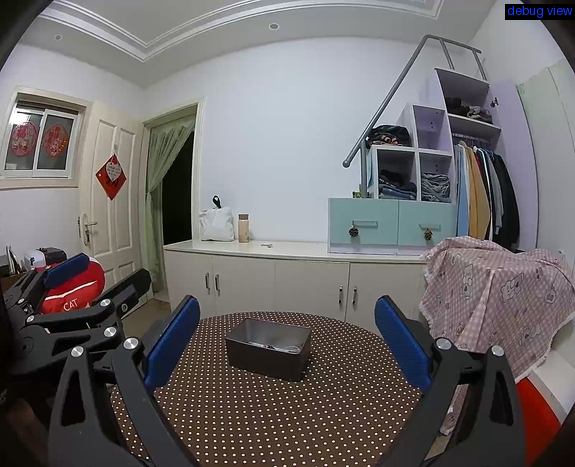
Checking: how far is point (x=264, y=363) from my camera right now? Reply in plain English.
Close to 34 centimeters.
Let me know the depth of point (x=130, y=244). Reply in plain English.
The camera is 182 centimeters from point (x=130, y=244).
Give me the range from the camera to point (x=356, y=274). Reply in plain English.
That's 102 centimeters.
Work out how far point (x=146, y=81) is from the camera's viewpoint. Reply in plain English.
Around 174 centimeters.
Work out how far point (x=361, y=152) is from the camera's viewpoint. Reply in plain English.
The camera is 109 centimeters from point (x=361, y=152).
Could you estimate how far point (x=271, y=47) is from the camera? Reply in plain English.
That's 145 centimeters.
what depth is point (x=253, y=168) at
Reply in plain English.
Point (x=253, y=168) sits about 156 centimeters away.
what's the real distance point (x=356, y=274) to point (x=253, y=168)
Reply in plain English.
My estimate is 104 centimeters.
